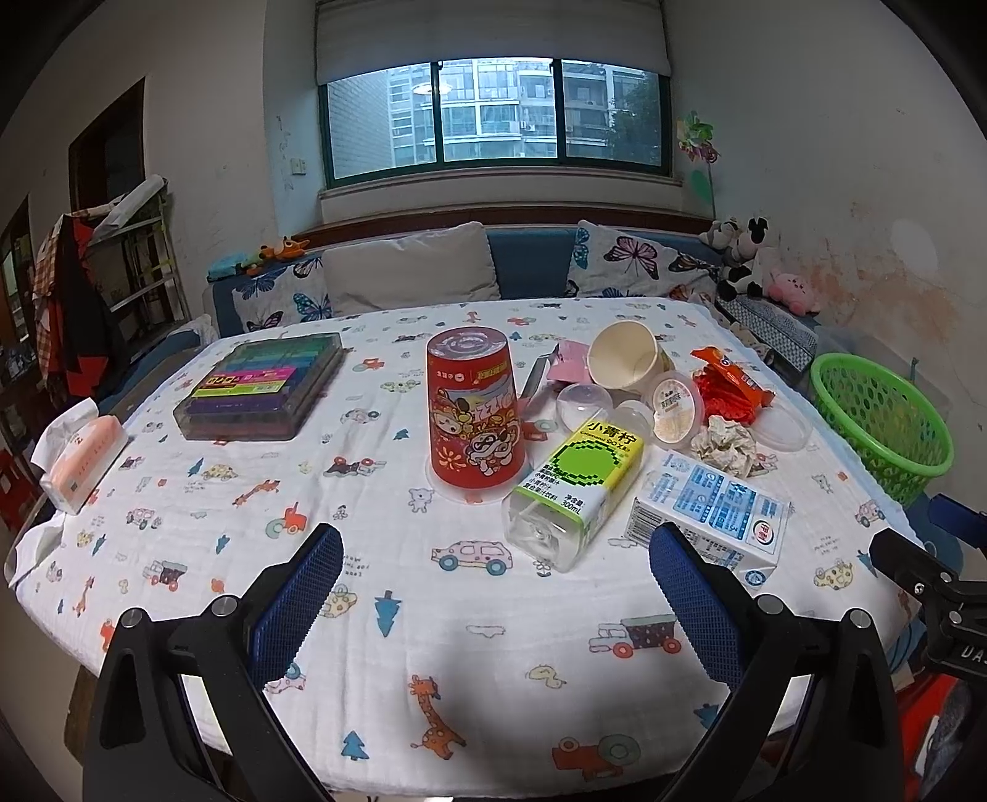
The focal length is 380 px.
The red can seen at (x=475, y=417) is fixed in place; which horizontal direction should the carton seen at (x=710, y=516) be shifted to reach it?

Left

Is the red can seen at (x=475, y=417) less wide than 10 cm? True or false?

True

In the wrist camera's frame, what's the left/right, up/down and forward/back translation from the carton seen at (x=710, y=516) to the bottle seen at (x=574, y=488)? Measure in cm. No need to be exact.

Left: 9 cm / up: 2 cm / forward: 3 cm

